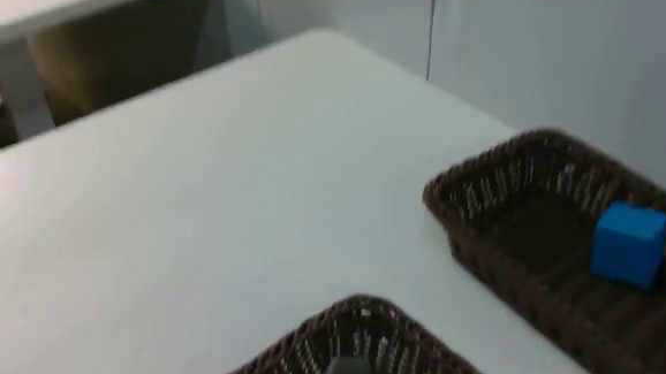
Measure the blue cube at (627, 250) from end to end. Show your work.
Physical size: about 6.8 cm
Endpoints: (620, 279), (638, 207)
Size in the image = sqrt((638 - 620)^2 + (279 - 207)^2) = 74 px
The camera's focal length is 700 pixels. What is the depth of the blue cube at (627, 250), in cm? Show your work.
Distance = focal length * physical size / size in the image = 700 * 6.8 / 74 = 64.3 cm
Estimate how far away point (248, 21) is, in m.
1.227
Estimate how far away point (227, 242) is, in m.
0.708
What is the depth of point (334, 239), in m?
0.711
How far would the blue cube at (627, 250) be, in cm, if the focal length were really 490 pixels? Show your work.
Distance = focal length * physical size / size in the image = 490 * 6.8 / 74 = 45.0 cm
